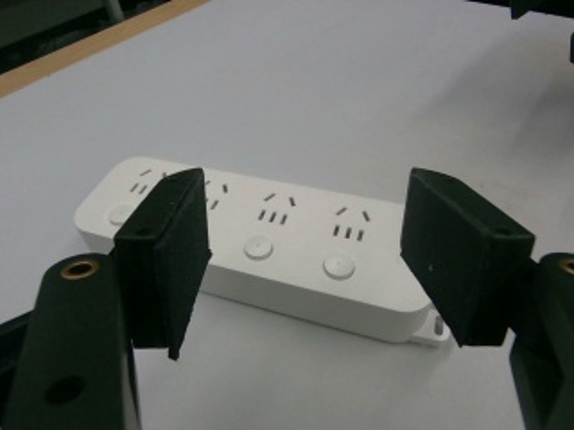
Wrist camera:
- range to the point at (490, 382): 18.2 centimeters
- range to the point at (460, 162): 28.7 centimeters
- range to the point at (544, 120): 31.6 centimeters
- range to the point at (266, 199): 22.6 centimeters
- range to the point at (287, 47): 42.7 centimeters
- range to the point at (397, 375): 18.6 centimeters
